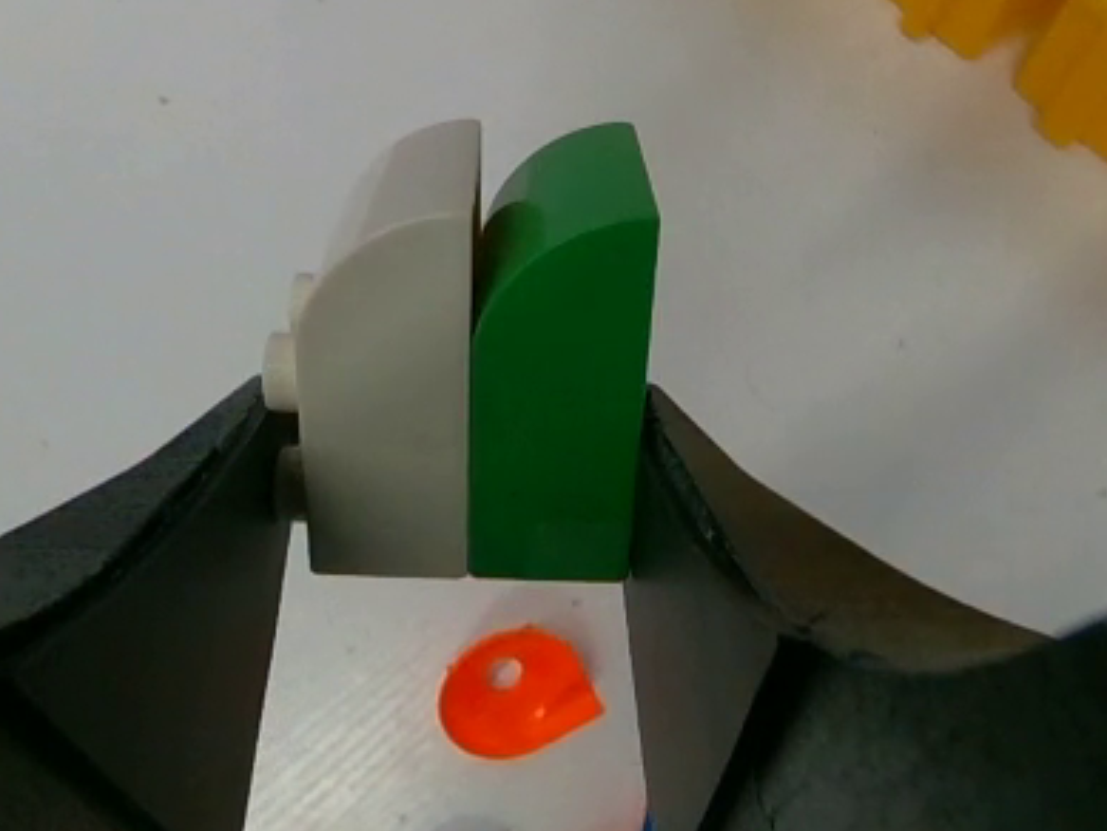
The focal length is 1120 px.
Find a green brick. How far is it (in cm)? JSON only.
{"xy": [570, 234], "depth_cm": 11.4}
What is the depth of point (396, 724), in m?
0.37
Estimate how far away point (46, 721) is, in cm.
6.7
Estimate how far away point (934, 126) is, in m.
0.44
